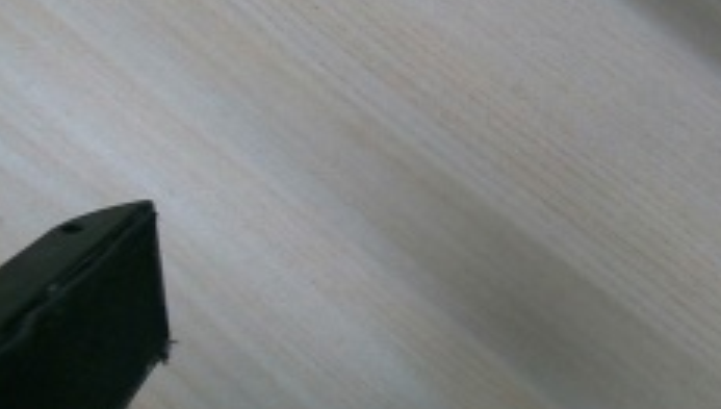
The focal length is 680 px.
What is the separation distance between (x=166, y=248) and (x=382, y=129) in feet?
0.194

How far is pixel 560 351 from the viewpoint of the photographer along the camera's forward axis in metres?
0.152

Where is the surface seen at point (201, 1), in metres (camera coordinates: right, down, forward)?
(-0.038, -0.049, 0.166)

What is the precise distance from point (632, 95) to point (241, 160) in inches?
3.63

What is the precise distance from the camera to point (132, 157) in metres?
0.170

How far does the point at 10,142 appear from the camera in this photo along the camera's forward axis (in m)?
0.176

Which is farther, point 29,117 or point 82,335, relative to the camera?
point 29,117

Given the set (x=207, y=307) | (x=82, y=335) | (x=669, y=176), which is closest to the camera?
(x=82, y=335)

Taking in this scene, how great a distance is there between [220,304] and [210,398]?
0.88 inches

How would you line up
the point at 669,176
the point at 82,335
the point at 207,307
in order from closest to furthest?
the point at 82,335
the point at 669,176
the point at 207,307

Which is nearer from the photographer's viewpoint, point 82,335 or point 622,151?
point 82,335

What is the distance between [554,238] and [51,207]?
12.2 centimetres

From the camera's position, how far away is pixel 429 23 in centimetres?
15.6

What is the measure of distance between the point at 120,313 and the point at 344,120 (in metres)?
0.086

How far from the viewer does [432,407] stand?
0.158m

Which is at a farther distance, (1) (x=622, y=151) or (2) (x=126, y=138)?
(2) (x=126, y=138)

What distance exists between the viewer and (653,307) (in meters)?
0.148

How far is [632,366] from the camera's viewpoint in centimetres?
14.9

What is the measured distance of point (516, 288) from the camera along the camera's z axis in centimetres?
15.4

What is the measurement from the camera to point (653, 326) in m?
0.148

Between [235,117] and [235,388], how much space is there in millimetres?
65

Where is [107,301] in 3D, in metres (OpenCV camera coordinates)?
(-0.029, 0.011, 0.082)

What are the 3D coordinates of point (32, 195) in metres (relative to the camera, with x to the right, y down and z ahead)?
(-0.080, -0.003, 0.175)
